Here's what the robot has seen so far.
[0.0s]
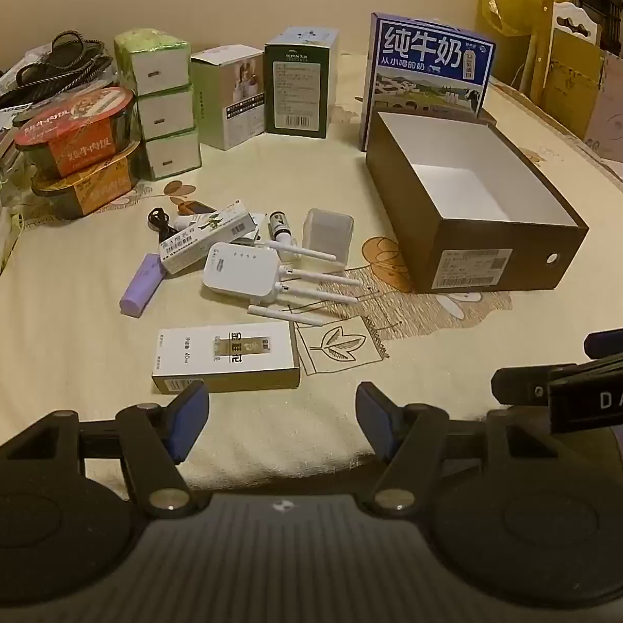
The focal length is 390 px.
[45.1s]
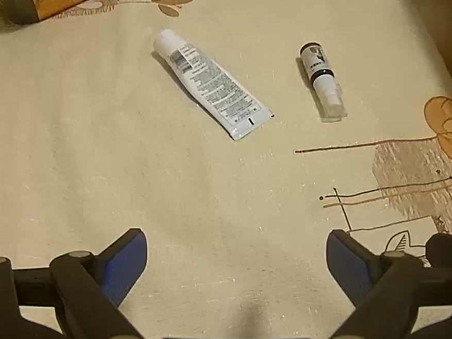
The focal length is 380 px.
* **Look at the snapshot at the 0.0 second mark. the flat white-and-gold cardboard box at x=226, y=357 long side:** 0.138m
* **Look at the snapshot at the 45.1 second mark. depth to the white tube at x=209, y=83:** 0.351m
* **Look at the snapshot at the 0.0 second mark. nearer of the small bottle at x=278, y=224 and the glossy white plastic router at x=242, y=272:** the glossy white plastic router
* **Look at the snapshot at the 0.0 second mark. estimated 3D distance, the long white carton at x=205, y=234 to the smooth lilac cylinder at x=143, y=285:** 0.102m
